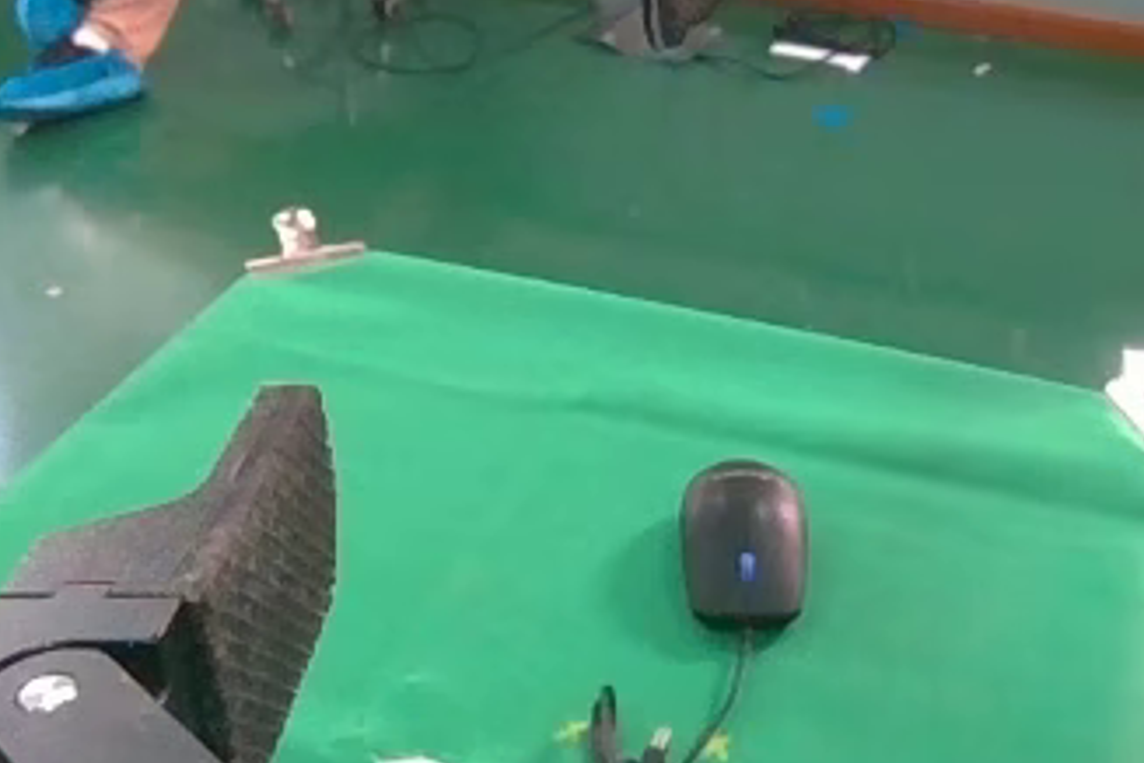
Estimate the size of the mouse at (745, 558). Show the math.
Real span ~ 7.9 cm
Opposite edges: (745, 463), (745, 631)
Span in pixels = 631 - 463 = 168 px
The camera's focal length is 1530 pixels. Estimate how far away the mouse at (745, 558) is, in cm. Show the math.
Depth = focal length * real span / span in pixels = 1530 * 7.9 / 168 = 71.9 cm
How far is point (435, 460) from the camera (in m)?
0.796
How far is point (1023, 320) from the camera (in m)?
2.521
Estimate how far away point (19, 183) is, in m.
2.842
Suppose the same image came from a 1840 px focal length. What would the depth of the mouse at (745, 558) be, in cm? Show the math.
Depth = focal length * real span / span in pixels = 1840 * 7.9 / 168 = 86.5 cm
